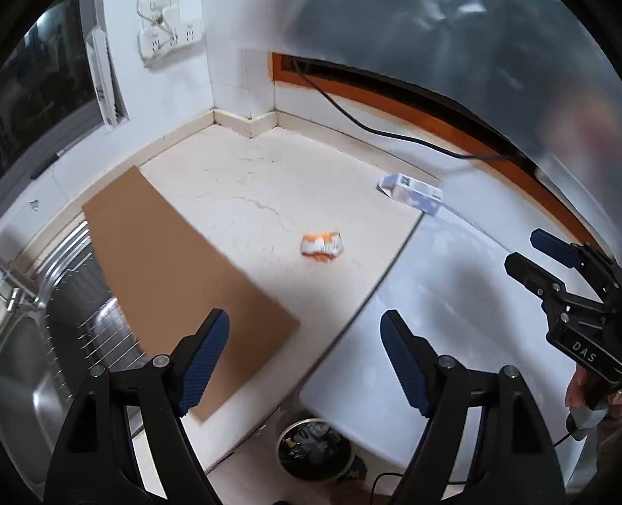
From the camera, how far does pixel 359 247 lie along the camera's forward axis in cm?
33.1

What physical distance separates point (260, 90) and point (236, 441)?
0.595m

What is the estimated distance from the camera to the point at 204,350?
8.3 cm

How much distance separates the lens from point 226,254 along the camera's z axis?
0.317 m

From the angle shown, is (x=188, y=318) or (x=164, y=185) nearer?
(x=188, y=318)

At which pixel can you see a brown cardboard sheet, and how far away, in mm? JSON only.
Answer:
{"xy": [170, 273], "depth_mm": 288}

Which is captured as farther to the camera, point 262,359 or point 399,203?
point 399,203

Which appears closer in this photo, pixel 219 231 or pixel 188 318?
pixel 188 318

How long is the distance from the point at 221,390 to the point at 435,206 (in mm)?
392

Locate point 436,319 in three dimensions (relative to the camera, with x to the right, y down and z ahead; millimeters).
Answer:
(161, 86, 275)

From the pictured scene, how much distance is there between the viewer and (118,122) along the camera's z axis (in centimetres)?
35.2

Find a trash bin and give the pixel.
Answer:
(314, 450)

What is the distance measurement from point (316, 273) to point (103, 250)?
0.354m

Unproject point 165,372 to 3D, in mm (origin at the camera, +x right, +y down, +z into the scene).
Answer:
(-49, 41, 65)

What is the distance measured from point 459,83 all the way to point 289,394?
0.413 metres

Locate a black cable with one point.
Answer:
[352, 118]

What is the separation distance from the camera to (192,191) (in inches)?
15.24

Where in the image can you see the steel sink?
(39, 352)

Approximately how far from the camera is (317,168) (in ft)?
1.410

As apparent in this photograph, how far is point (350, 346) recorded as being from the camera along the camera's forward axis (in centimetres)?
25.8

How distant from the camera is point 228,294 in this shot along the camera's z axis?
10.95 inches
